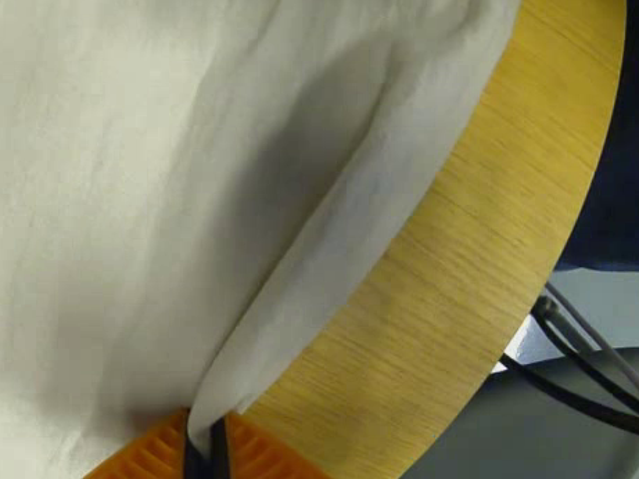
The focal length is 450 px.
1. Compute the depth of the grey seat located at (532,447) in camera coordinates. A rough figure will do.
42 cm
2. depth of the round wooden table located at (520,187)
A rough figure will do.
13 cm
3. What's the distance to point (552,187) from the camera position? A rough figure will do.
13 cm
4. camera to point (269,15) distance pls
A rough figure will do.
12 cm
